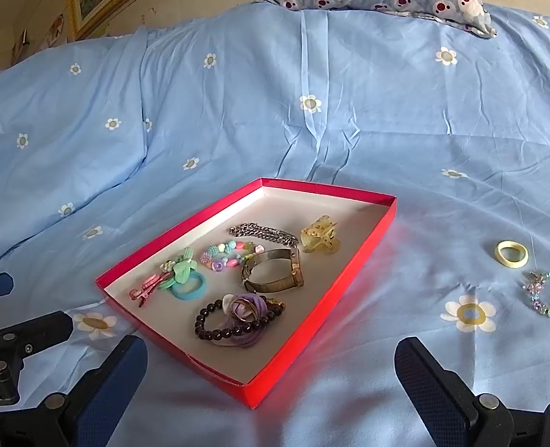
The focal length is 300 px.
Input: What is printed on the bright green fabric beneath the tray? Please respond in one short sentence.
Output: The fabric is blue rather than green, and it is printed with daisy-like flowers.
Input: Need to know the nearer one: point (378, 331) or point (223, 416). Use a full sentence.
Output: Out of point (378, 331) and point (223, 416), closest to the camera is point (223, 416).
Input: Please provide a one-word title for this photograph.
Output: Accessories
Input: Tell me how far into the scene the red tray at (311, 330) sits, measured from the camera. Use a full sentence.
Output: The camera's distance to the red tray at (311, 330) comes out to 19.1cm.
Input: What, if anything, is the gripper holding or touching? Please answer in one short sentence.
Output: The gripper does not appear to be holding anything.
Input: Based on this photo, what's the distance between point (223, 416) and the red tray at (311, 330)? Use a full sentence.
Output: The distance separating point (223, 416) and the red tray at (311, 330) is roughly 8.2cm.
